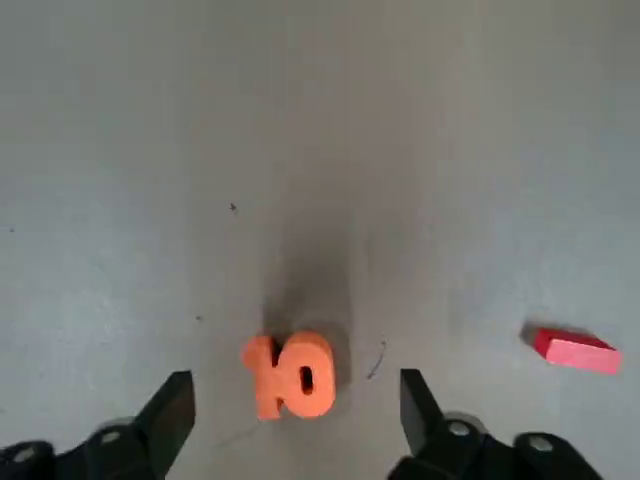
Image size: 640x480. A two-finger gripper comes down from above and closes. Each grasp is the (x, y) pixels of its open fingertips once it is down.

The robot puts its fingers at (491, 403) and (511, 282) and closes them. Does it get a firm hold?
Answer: No

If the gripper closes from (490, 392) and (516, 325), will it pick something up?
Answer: No

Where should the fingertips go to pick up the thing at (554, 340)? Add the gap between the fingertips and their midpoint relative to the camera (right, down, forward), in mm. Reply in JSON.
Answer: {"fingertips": [[560, 381], [583, 312]], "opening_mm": 35, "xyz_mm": [115, 48, 176]}

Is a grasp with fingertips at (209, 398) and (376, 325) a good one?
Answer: Yes

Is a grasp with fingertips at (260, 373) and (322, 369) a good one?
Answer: No

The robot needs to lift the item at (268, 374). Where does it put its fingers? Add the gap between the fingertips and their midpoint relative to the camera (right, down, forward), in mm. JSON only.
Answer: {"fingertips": [[227, 377], [357, 365]], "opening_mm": 62, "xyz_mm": [-14, 61, 183]}

